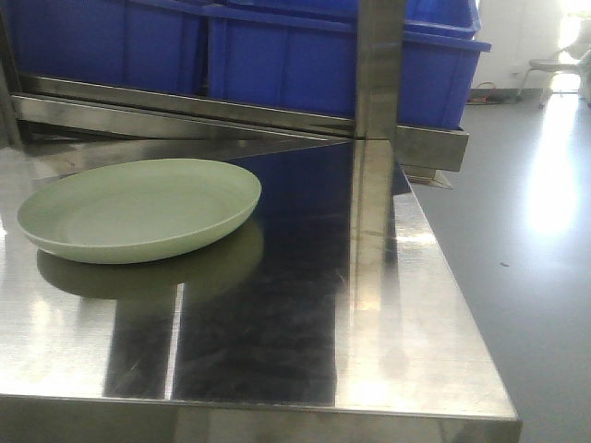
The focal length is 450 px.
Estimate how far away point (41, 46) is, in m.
0.83
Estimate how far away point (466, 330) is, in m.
0.30
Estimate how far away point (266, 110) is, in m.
0.79
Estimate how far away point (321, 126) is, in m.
0.78
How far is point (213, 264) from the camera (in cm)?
39.6
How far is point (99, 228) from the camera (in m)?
0.43
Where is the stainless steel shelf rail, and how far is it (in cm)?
(57, 127), 84.2 cm
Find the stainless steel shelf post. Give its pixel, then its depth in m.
(380, 24), 0.672 m
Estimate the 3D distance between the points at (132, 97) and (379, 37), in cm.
42.5
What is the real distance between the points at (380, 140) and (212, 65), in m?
0.32
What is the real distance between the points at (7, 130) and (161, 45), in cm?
30.1
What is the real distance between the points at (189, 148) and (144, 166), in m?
0.24
